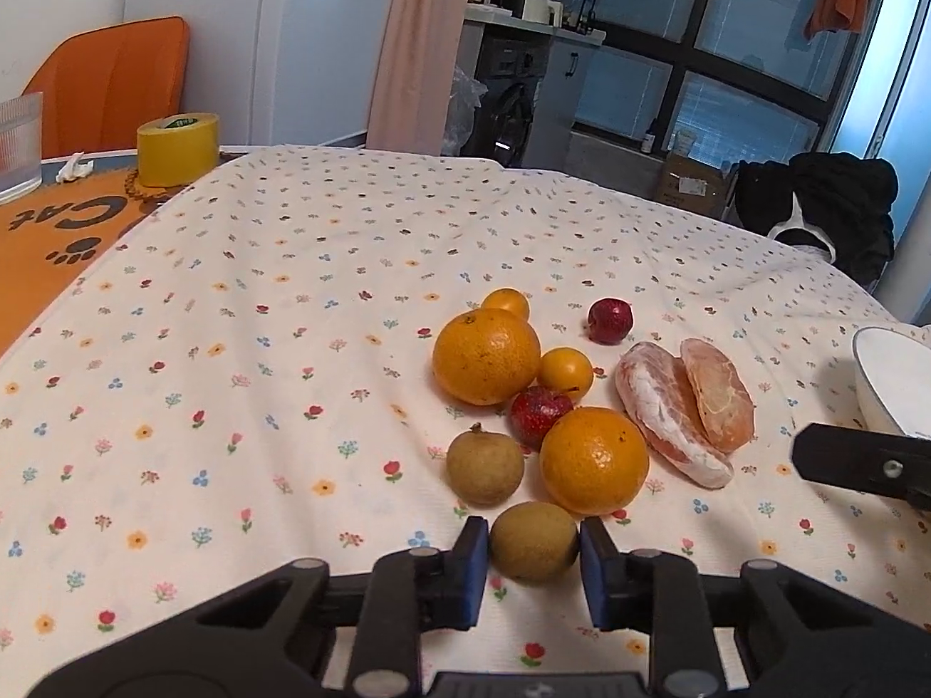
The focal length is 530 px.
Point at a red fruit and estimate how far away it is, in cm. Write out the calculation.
Position in the image: (611, 318)
Opposite edges: (610, 298), (610, 344)
Apparent size = 344 - 298 = 46 px
True size ≈ 2.5 cm
Depth = focal length × true size / apparent size = 530 × 2.5 / 46 = 28.8 cm
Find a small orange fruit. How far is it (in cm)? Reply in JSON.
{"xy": [563, 370], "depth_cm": 22.8}
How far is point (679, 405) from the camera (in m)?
0.230
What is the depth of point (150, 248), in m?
0.252
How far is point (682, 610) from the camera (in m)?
0.081
